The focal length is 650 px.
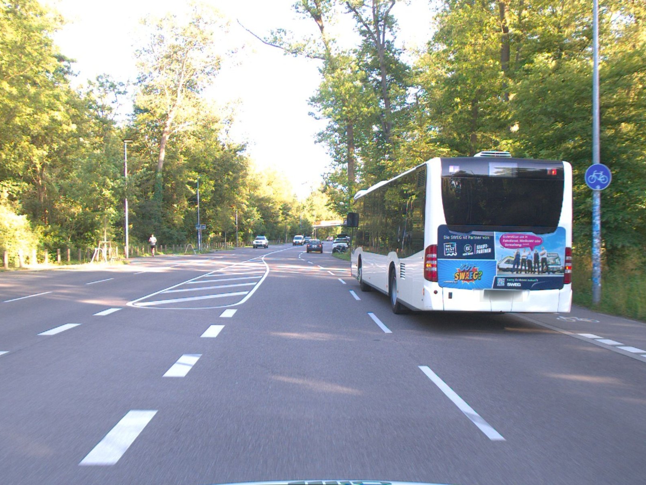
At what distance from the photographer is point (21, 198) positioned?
4240cm

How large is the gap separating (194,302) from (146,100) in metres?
63.6

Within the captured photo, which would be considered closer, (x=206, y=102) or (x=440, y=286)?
(x=440, y=286)

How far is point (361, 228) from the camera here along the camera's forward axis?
2022 cm

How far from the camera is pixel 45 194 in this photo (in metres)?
42.6

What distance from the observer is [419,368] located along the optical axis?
8.38 metres

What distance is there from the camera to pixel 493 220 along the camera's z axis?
33.3 feet

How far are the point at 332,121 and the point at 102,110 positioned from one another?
28913mm

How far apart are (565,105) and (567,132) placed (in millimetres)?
703

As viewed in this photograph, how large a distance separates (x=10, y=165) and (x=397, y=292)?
3533cm

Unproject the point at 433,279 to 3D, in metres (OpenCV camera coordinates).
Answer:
(1.79, 0.58, 10.64)

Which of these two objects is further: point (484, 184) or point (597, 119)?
point (597, 119)

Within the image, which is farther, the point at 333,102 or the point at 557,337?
the point at 333,102

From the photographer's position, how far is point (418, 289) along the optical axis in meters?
11.7

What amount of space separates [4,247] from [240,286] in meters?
17.6

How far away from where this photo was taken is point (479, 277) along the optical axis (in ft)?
33.4

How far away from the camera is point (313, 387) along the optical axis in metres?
7.07

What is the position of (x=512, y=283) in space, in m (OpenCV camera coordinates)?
(2.95, 0.62, 10.24)

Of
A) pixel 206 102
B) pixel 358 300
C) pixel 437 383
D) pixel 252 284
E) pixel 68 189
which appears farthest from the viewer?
pixel 206 102

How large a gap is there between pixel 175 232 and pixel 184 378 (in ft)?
241

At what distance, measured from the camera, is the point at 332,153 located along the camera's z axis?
175 feet

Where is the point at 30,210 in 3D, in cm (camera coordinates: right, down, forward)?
(-1896, -196, 4174)

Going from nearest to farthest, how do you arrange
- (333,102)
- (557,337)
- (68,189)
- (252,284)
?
(557,337) < (252,284) < (68,189) < (333,102)
